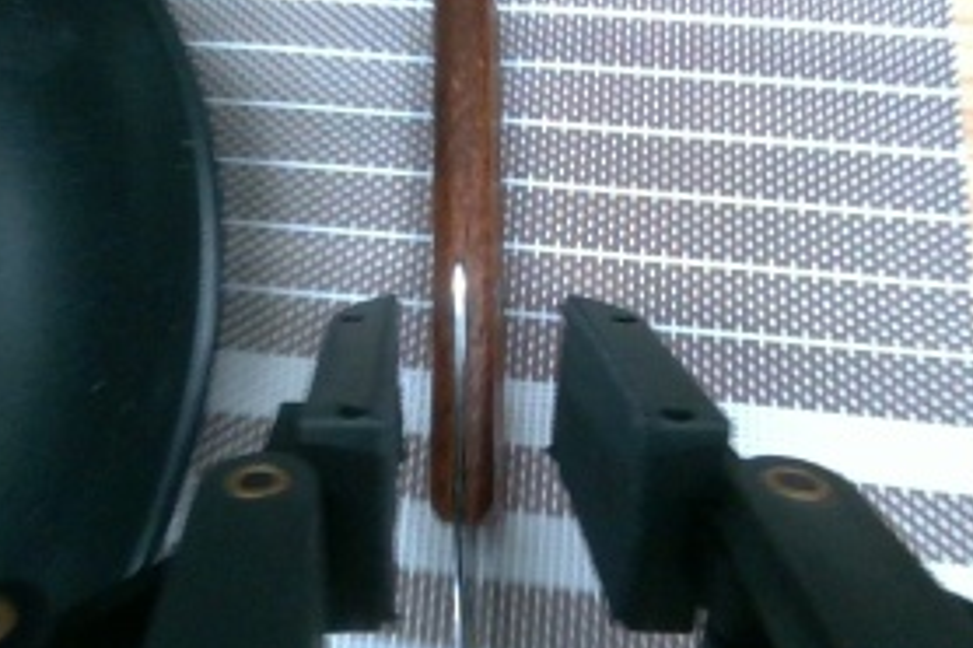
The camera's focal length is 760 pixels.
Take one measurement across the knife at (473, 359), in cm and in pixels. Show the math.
Physical size ≈ 1.0 cm
Edges: (432, 359), (502, 359)
Size in the image = 502 − 432 = 70 px
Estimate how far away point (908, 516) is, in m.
0.123
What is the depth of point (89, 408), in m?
0.122
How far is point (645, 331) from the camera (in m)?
0.091
